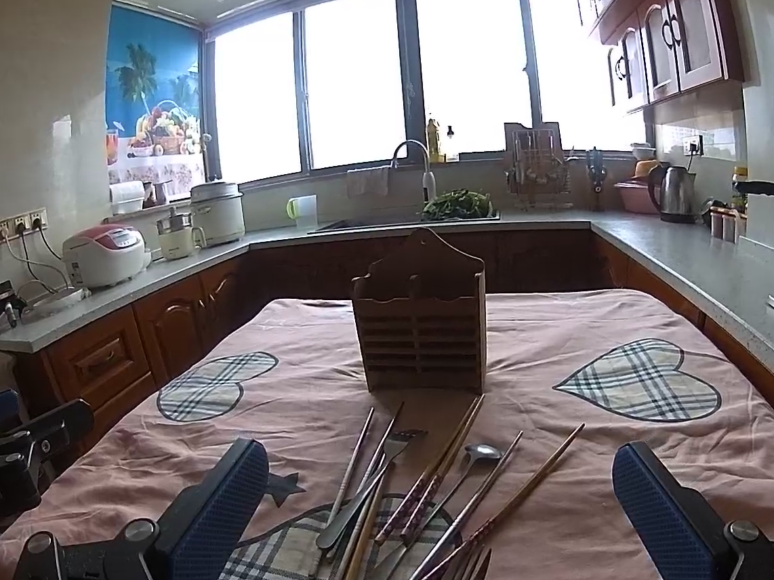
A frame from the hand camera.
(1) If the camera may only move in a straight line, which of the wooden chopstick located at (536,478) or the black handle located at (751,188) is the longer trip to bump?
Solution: The black handle
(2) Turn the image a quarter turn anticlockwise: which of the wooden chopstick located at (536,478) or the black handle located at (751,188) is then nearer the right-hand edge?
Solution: The wooden chopstick
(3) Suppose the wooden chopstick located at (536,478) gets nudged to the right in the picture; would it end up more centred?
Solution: No
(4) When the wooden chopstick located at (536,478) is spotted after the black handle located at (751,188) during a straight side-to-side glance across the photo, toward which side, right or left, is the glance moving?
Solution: Left
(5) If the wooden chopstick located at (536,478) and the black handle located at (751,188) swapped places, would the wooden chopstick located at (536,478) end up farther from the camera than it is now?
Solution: Yes
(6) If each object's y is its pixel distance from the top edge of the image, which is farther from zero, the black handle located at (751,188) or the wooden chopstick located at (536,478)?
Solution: The wooden chopstick
